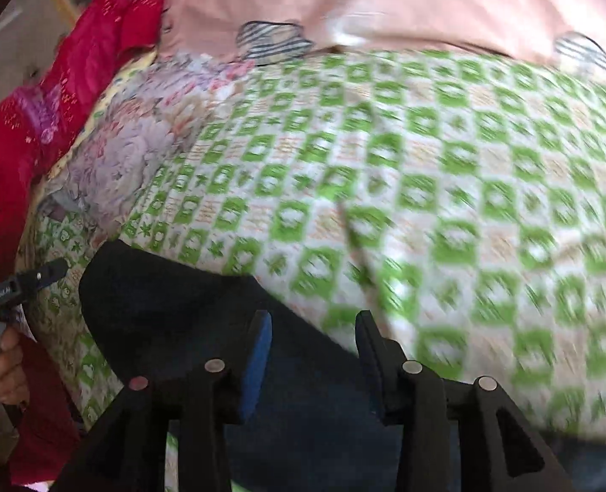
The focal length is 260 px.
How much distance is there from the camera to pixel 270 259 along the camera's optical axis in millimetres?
242

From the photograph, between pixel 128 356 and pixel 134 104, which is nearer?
pixel 128 356

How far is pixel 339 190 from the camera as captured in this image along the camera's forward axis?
0.812ft

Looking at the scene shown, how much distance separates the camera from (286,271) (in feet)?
0.755

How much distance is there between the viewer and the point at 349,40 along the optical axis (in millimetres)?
299

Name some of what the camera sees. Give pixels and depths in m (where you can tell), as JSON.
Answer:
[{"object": "green-and-white checked sheet", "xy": [442, 207], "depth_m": 0.203}, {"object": "red cloth", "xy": [39, 119]}, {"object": "pink cover", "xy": [399, 9]}]

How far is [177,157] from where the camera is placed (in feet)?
1.259

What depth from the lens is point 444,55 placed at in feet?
0.802

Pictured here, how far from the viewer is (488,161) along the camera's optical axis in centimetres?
20.1

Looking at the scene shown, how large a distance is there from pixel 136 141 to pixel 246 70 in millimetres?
240

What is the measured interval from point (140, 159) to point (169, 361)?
0.333 meters

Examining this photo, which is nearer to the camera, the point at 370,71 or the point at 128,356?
the point at 128,356

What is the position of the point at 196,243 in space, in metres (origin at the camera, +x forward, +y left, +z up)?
(0.286, 0.124, 0.004)

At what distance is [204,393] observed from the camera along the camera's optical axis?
0.064 meters

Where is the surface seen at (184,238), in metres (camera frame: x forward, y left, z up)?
(0.298, 0.146, 0.010)

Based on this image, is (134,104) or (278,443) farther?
(134,104)

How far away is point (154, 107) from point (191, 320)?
403mm

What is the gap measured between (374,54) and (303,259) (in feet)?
1.041
